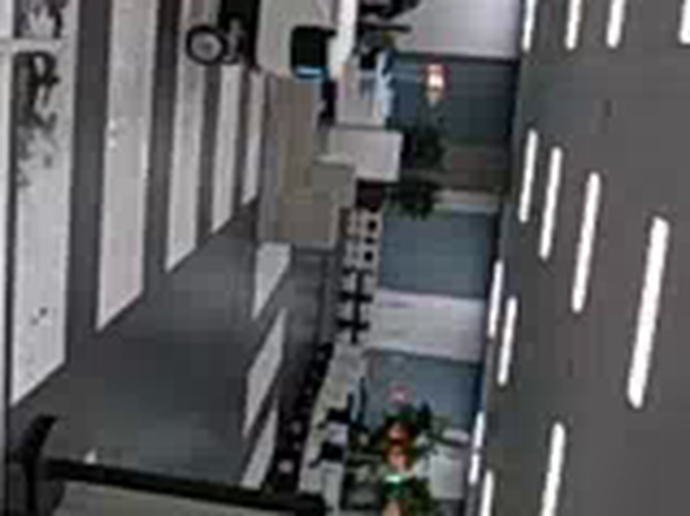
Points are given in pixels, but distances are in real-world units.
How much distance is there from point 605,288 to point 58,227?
5903 millimetres

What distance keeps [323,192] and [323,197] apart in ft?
0.117

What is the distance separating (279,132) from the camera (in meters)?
6.940

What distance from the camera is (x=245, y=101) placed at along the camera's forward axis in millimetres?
5754

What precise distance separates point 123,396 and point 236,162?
2211 millimetres

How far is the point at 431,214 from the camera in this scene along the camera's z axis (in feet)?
41.674

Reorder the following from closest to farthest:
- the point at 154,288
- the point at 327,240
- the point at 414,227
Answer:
the point at 154,288
the point at 327,240
the point at 414,227

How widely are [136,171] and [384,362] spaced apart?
9.775 m

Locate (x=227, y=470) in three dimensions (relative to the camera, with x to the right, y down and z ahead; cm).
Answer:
(-86.2, 152.5, 682.1)

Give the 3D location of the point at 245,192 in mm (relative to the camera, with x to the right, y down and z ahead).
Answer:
(-666, -429, 6133)

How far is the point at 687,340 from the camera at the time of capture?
5.707m

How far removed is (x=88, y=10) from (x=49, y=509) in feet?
5.271

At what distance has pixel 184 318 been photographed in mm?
4699

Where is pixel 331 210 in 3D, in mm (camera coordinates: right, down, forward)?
(-120, -357, 6991)

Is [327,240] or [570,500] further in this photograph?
[570,500]

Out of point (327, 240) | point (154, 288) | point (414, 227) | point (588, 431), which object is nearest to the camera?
point (154, 288)

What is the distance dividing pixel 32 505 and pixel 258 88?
3938 mm

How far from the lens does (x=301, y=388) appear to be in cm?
1140.7

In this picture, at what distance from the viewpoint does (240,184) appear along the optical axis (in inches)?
230.28

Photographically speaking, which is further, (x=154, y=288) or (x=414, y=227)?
(x=414, y=227)

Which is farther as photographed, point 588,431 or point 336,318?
point 336,318

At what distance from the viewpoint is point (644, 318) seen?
21.548 ft

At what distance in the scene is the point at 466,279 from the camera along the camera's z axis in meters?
12.718
